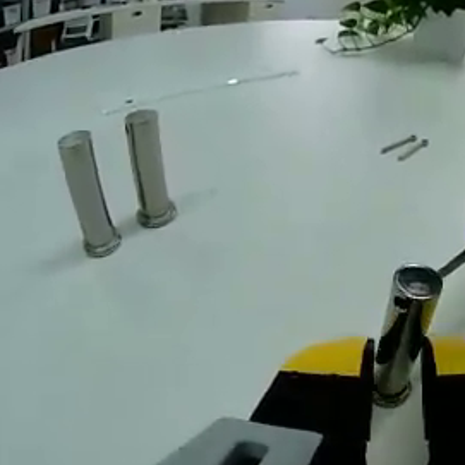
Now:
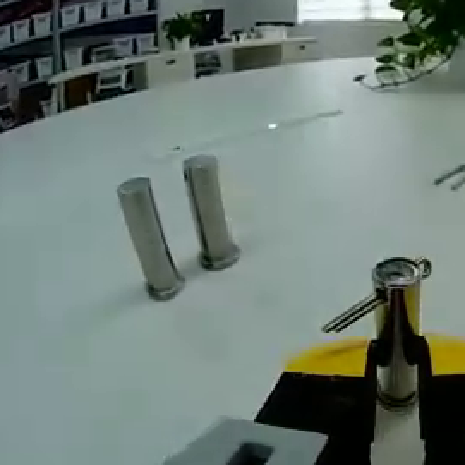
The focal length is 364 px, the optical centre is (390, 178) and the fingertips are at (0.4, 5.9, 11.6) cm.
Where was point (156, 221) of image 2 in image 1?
[95, 175]
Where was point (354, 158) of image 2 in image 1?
[305, 121]
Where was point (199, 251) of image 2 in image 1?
[138, 208]
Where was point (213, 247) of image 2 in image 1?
[151, 205]
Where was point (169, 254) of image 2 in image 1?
[106, 210]
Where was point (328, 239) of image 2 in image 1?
[269, 202]
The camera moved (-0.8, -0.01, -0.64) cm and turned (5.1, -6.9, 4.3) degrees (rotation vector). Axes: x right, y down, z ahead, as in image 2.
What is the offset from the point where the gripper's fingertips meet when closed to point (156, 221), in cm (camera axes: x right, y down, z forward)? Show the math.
Match in image 1: (95, 175)
Lens distortion: too large to triangulate
Depth by eye ≈ 15.9 cm
Right of the camera ≈ -12.1 cm
Down from the camera ≈ 2.2 cm
From the fingertips = (right, down, depth) - fingertips = (-12.1, 2.2, 15.9) - (0.4, 5.9, 11.6) = (-12.5, -3.7, 4.3) cm
Between the fingers? no
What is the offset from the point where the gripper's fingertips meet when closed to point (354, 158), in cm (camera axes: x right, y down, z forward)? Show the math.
Match in image 1: (305, 121)
Lens distortion: small
With the camera's turn undone = (305, 121) rotated by (-5.1, 6.9, -4.3) degrees = (348, 159)
Parallax in x = 348 - 354 = -6 px, too small to triangulate
Depth by eye ≈ 36.5 cm
Right of the camera = (x - centre x) * depth / focal length = (354 - 390) * 36.5 / 364 = -3.6 cm
Down from the camera = (y - centre y) * depth / focal length = (158 - 178) * 36.5 / 364 = -2.0 cm
From the fingertips = (right, down, depth) - fingertips = (-3.6, -2.0, 36.5) - (0.4, 5.9, 11.6) = (-4.0, -7.9, 24.9) cm
Between the fingers? no
